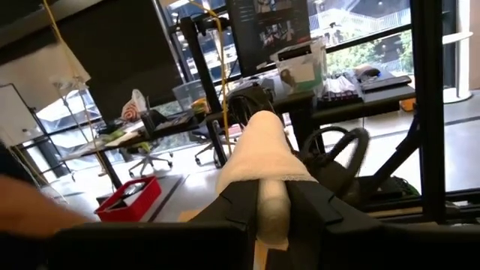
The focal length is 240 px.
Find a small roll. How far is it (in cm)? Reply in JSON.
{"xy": [274, 201], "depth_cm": 8.3}
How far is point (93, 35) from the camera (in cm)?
320.9
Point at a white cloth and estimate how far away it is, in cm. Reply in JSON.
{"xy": [262, 160], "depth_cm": 9.8}
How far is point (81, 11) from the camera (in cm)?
312.7
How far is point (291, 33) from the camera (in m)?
1.089
